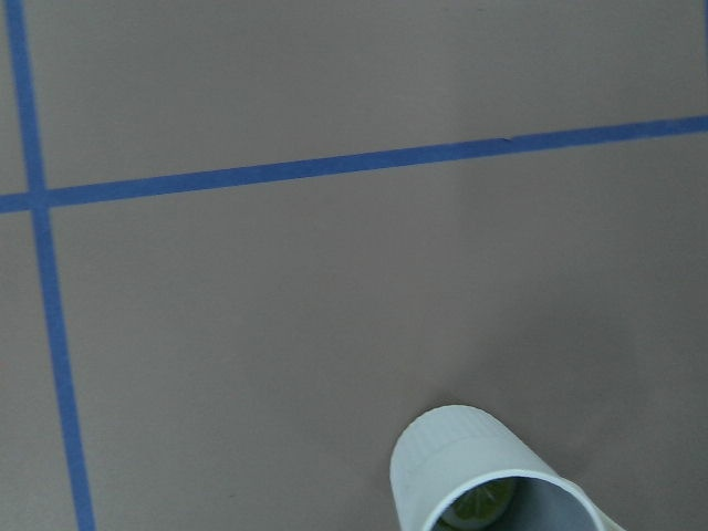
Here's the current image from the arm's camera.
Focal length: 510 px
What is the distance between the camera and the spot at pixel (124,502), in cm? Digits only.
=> 29
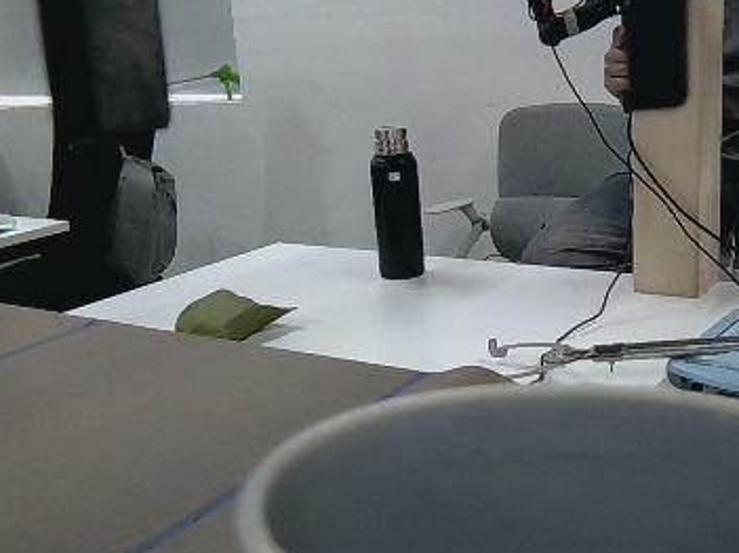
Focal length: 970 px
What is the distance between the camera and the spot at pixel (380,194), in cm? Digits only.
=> 147
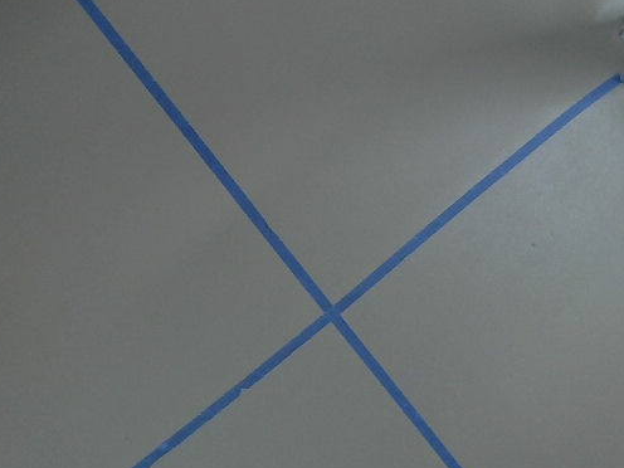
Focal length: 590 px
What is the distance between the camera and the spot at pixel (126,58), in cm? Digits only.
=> 48
